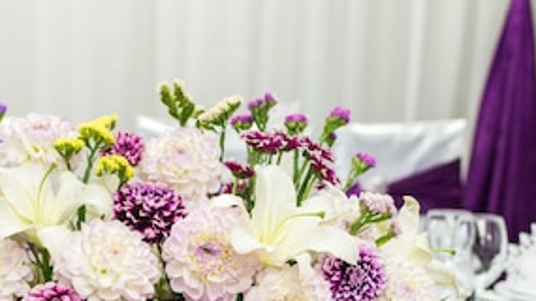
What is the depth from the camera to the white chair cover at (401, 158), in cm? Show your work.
Opposite edges: (334, 155), (466, 151)
Actual size across the line of sight ≈ 35.8 cm
Size in the image = √((466 - 334)² + (155 - 151)²) = 132 px
Focal length ≈ 1100 px
Distance from the camera = focal length · actual size / size in the image = 1100 · 35.8 / 132 = 298.3 cm
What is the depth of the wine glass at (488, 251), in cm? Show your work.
Opposite edges: (489, 213), (489, 287)
Actual size across the line of sight ≈ 11.4 cm
Size in the image = 287 - 213 = 74 px
Distance from the camera = focal length · actual size / size in the image = 1100 · 11.4 / 74 = 169.5 cm
